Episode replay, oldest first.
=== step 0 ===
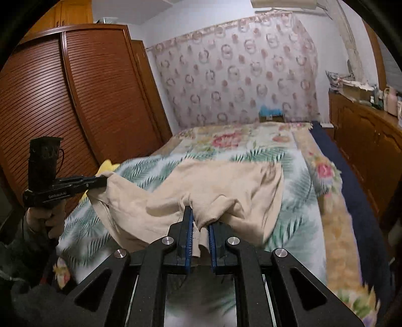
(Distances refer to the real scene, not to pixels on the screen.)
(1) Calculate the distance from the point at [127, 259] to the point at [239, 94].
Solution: 2.14 m
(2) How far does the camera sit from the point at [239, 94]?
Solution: 1.84 m
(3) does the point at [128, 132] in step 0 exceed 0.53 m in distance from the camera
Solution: yes
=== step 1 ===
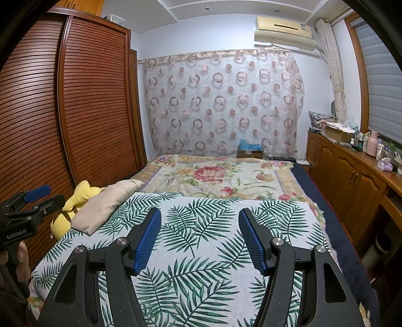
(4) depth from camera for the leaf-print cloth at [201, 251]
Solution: 0.29 m
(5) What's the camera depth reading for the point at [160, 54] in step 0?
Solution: 1.81 m
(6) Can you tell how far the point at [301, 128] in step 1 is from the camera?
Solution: 1.78 m
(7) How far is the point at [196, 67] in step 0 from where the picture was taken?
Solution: 1.81 m
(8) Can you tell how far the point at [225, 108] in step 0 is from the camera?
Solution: 2.02 m
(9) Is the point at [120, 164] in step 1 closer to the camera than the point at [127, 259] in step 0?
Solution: no
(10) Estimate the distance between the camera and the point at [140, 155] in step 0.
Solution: 1.29 m
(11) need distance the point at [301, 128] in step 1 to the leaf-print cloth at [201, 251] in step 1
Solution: 2.20 m
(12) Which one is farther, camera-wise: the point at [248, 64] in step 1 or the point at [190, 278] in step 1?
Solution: the point at [248, 64] in step 1
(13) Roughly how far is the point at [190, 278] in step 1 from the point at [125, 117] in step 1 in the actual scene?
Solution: 1.23 m
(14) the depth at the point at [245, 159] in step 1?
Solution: 1.53 m
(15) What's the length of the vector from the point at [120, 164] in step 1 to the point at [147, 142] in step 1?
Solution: 1.18 m
